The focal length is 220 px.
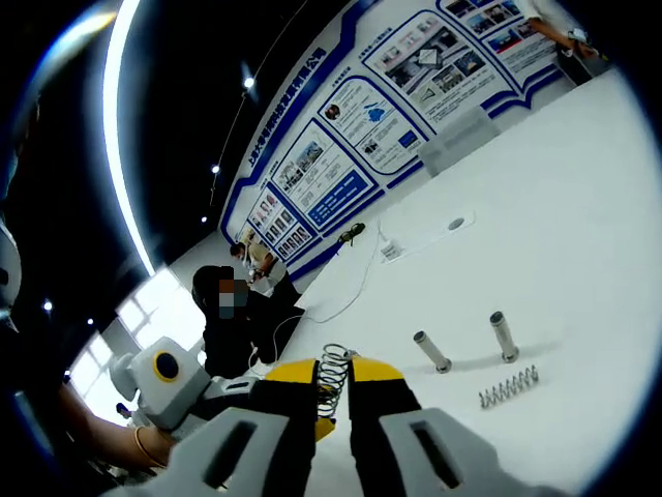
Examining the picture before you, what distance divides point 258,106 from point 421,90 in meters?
2.01

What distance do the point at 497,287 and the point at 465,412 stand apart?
14.8 cm

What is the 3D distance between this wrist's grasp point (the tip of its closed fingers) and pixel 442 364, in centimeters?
12.0

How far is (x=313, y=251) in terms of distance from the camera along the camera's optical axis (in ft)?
11.31

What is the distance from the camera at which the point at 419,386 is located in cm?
18.1

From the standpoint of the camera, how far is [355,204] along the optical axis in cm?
257.8

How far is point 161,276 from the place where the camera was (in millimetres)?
3491

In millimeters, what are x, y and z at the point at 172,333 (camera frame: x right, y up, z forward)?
(-3250, -1554, 3235)

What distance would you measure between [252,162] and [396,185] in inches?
83.30

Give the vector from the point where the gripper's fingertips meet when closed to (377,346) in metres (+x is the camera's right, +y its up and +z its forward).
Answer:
(0.057, -0.069, 0.167)

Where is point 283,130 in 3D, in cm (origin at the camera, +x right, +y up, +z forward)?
(-63.8, 155.7, 234.0)

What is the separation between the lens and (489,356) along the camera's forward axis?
0.15 metres

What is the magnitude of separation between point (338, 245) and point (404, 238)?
8.497 ft

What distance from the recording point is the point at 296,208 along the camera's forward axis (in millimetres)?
3060

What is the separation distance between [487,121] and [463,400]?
1.02 m

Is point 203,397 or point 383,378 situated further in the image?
point 203,397

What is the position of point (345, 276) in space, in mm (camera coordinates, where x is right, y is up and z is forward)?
(34, -66, 684)

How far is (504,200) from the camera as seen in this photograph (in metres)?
0.31

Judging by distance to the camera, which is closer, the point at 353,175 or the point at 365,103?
the point at 365,103

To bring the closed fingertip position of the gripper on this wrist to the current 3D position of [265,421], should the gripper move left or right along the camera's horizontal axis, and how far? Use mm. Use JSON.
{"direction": "left", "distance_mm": 25}

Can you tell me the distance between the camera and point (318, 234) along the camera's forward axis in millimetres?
3181

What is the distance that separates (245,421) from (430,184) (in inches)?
37.56

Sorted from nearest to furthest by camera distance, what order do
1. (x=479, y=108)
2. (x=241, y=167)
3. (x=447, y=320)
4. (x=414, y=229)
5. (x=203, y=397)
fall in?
(x=203, y=397) < (x=447, y=320) < (x=414, y=229) < (x=479, y=108) < (x=241, y=167)

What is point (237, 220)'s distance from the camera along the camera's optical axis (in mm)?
3929

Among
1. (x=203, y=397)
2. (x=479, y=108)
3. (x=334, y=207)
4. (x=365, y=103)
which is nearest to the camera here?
(x=203, y=397)

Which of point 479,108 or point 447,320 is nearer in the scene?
point 447,320

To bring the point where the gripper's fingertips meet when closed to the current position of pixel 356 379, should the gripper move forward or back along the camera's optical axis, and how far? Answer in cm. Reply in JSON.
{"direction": "back", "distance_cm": 4.6}
